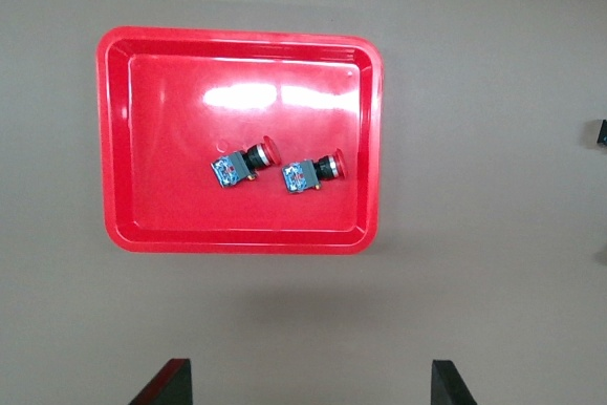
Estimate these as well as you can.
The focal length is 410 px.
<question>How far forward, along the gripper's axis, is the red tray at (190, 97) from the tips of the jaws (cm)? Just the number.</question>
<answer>35.3</answer>
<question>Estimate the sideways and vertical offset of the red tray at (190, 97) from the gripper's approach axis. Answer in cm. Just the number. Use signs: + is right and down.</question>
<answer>[-17.4, -17.7]</answer>
